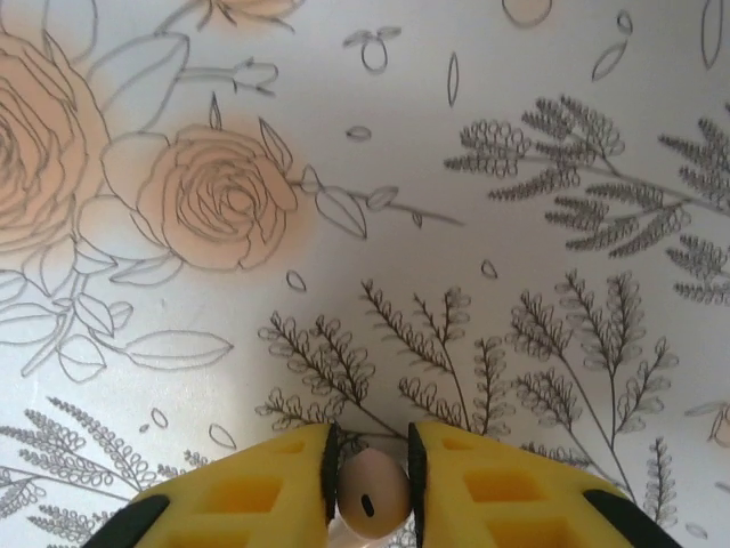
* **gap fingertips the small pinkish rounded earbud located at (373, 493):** 0.011 meters
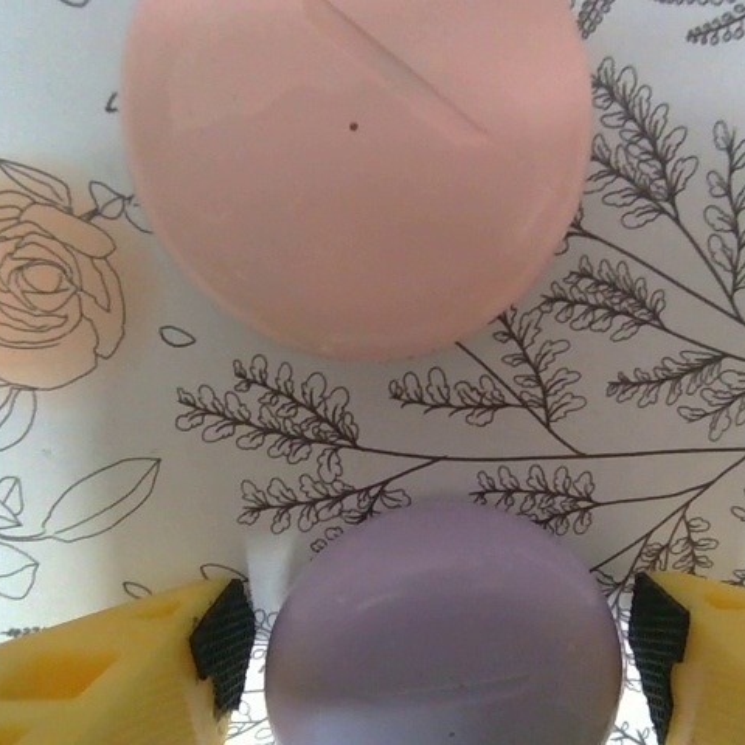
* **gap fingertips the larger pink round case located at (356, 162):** 0.066 meters
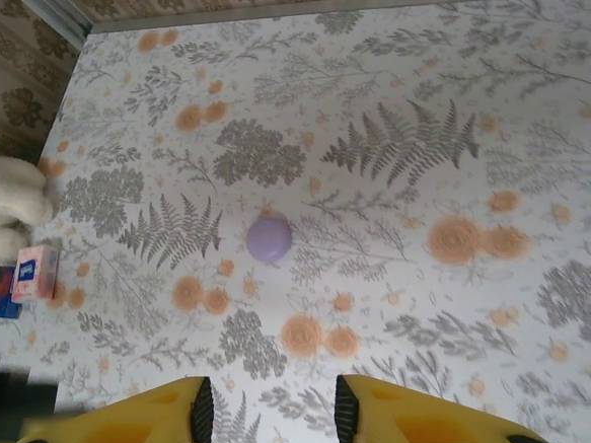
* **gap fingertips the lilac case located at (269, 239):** 0.328 meters
